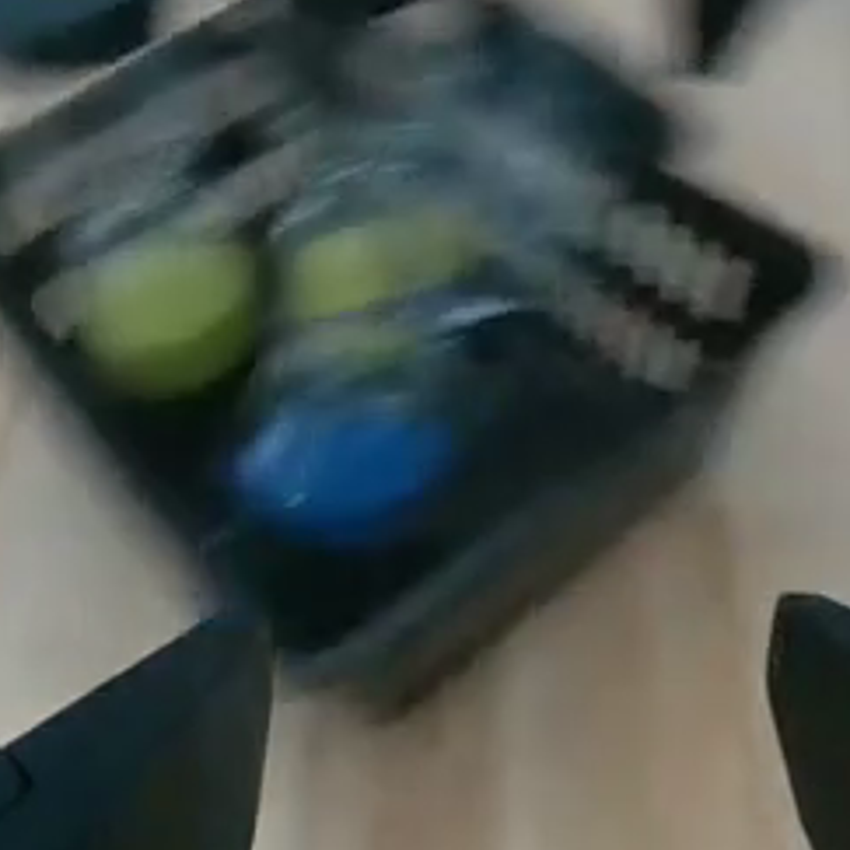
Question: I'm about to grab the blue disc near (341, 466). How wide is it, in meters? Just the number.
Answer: 0.025

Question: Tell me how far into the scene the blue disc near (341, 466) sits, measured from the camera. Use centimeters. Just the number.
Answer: 19.4

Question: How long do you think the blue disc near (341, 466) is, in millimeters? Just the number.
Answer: 37

